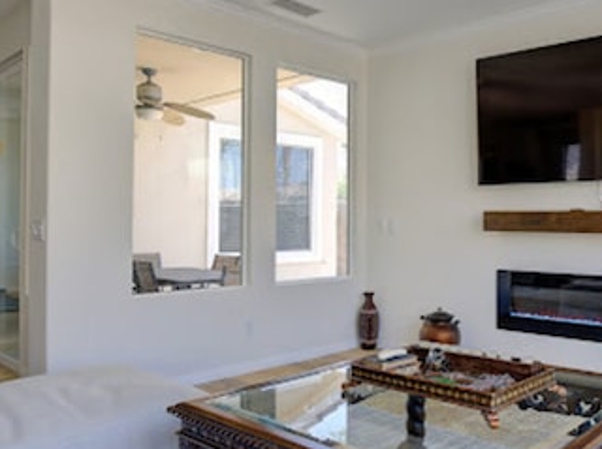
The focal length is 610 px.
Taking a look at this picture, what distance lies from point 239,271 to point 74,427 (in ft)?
8.05

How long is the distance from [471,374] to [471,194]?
251cm

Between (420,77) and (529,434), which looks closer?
(529,434)

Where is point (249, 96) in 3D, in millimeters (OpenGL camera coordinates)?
(-343, 926, -4550)

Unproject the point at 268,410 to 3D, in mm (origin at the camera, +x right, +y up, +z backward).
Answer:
(-93, -601, -2015)

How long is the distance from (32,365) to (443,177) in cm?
298

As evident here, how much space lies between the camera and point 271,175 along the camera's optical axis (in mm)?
4623

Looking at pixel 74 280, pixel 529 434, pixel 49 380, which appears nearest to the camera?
pixel 529 434

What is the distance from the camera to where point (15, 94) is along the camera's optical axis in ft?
16.4

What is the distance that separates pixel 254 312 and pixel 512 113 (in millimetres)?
2353

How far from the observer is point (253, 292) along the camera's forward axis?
457cm

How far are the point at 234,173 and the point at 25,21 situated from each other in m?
1.69

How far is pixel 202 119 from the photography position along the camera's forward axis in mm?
4490

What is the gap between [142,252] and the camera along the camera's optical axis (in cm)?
415

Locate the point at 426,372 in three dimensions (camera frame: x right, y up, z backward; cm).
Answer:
(47, -55, -221)

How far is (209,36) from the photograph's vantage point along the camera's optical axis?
14.2 feet

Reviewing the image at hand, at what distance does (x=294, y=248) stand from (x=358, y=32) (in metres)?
1.78

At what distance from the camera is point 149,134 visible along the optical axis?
4.27 metres

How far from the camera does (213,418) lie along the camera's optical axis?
1.91 metres

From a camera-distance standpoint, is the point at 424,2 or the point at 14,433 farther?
the point at 424,2

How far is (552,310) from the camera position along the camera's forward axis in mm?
3977

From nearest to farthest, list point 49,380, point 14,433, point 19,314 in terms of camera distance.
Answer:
point 14,433 → point 49,380 → point 19,314
